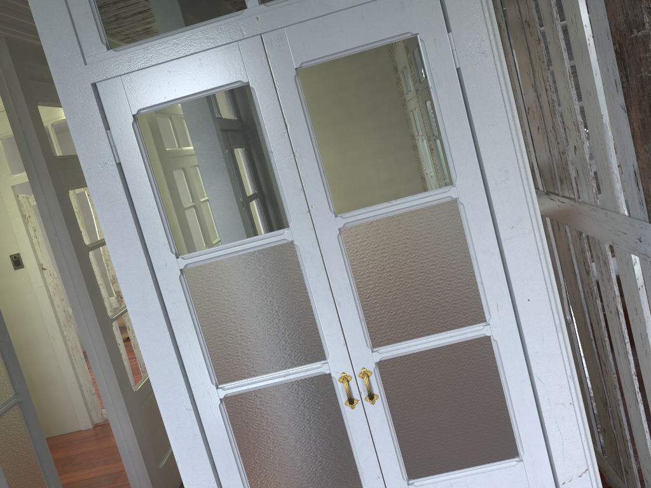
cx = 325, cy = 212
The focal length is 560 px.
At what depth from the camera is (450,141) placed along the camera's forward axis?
1622 mm

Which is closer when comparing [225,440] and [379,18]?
[379,18]

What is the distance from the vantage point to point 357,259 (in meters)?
1.70

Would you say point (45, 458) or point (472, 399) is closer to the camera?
point (472, 399)

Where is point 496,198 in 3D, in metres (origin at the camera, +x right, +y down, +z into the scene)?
(0.49, -0.04, 1.62)

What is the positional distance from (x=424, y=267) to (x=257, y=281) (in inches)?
20.2

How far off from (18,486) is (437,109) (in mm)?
2116

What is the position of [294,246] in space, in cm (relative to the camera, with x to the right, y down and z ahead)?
(-10, 10, 171)

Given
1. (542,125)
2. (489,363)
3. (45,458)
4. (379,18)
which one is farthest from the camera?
(45,458)

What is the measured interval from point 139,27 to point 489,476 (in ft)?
5.67

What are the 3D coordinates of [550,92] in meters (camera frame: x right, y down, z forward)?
(0.81, -0.43, 2.03)

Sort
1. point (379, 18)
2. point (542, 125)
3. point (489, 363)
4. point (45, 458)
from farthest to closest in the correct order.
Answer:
point (45, 458), point (542, 125), point (489, 363), point (379, 18)

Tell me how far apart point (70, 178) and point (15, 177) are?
1797 millimetres

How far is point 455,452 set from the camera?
5.79ft

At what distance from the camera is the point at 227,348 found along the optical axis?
5.79ft

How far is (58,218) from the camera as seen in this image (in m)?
2.96

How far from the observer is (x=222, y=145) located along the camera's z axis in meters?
1.68

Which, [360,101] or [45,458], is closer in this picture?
[360,101]

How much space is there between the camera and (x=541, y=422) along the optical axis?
5.72 feet

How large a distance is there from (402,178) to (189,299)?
0.75 metres

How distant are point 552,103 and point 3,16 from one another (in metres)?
2.66

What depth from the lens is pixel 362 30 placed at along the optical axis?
1.59 meters

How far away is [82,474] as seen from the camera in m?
4.08
